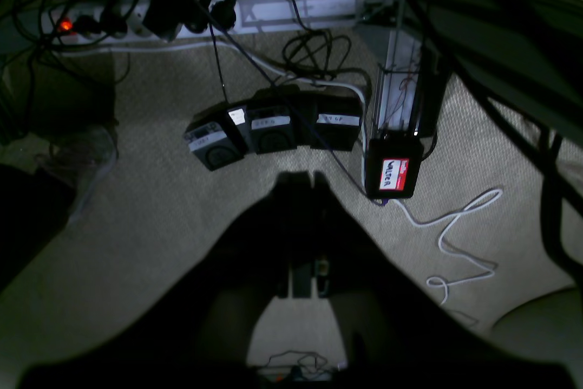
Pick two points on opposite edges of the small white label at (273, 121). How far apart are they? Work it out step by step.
Actual size ≈ 8.4 cm
Edge pixels: (251, 125), (290, 119)
Apparent size = √((290 − 251)² + (125 − 119)²) = 39 px
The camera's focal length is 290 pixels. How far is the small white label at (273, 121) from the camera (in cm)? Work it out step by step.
Depth = focal length × actual size ÷ apparent size = 290 × 8.4 ÷ 39 = 62.5 cm
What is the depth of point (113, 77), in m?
0.619
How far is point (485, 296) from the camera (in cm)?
103.6
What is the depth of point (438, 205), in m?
0.813
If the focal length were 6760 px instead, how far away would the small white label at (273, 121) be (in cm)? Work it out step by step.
Depth = focal length × actual size ÷ apparent size = 6760 × 8.4 ÷ 39 = 1456.0 cm
